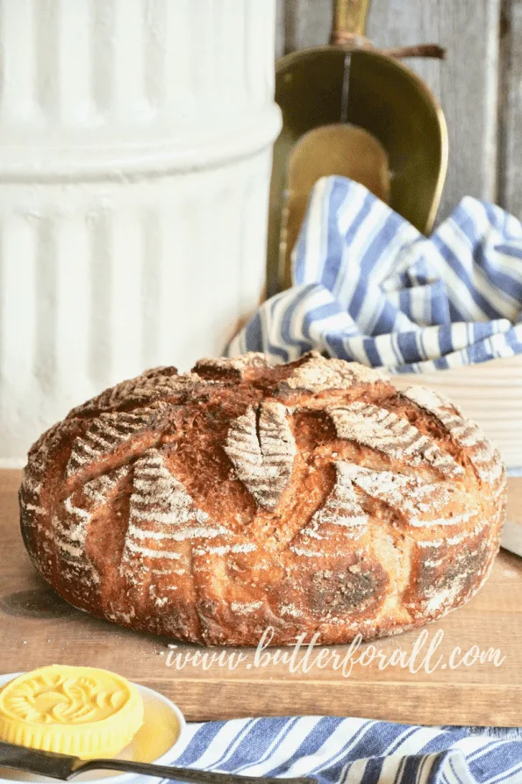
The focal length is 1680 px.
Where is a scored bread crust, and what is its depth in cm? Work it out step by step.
Location: (266, 503)
Endpoints: (20, 503), (504, 503)
Size in the image = 504 − 20 = 484 px
Real size ≈ 24.0 cm
Distance = focal length × real size ÷ size in the image = 1680 × 24.0 ÷ 484 = 83.3 cm
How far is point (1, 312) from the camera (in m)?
1.072
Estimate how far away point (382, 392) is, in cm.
91.6
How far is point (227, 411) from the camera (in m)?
0.872
